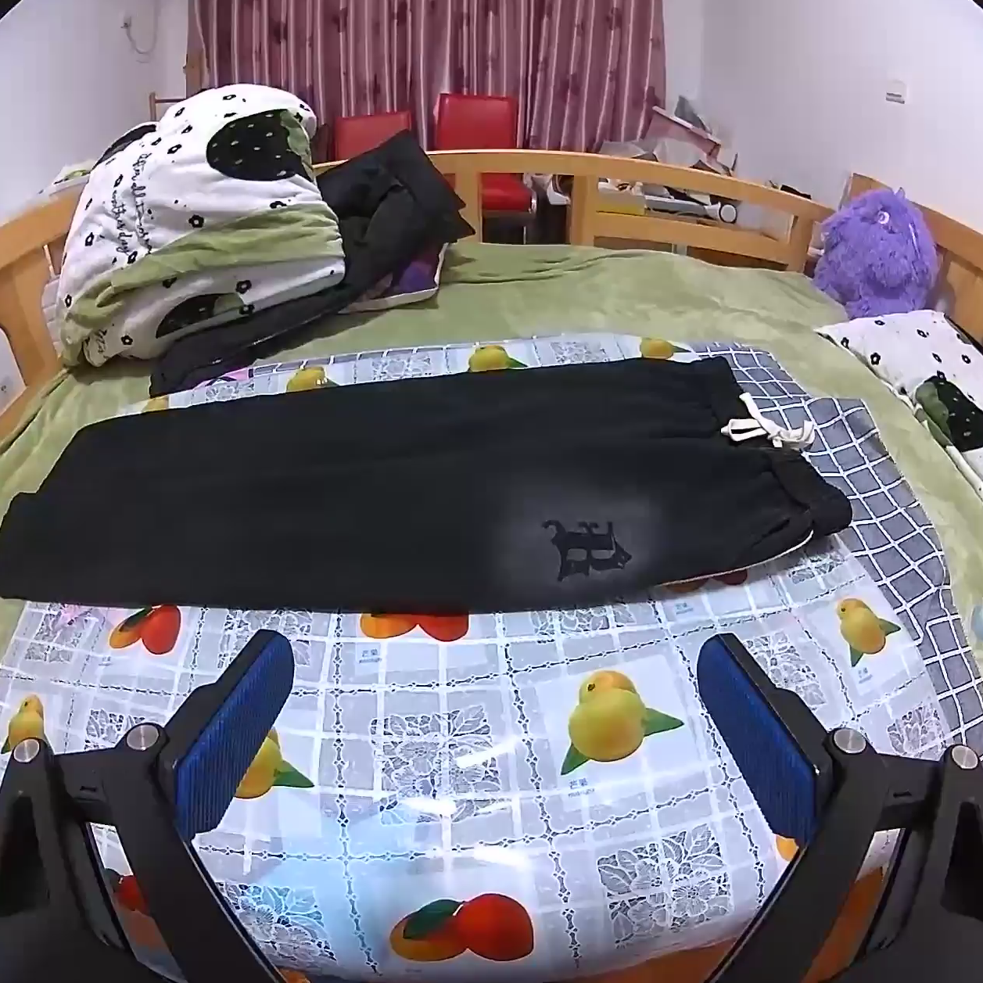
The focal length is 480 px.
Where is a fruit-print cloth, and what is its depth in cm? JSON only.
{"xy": [428, 737], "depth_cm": 28.3}
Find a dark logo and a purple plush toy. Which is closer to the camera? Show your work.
Dark logo: at (588, 550), depth ≈ 38.1 cm
Purple plush toy: at (879, 264), depth ≈ 77.6 cm
Depths: 38.1 < 77.6
Closer to the camera: dark logo
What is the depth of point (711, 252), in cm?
106.8
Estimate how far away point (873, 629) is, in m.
0.317
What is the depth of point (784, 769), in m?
0.062
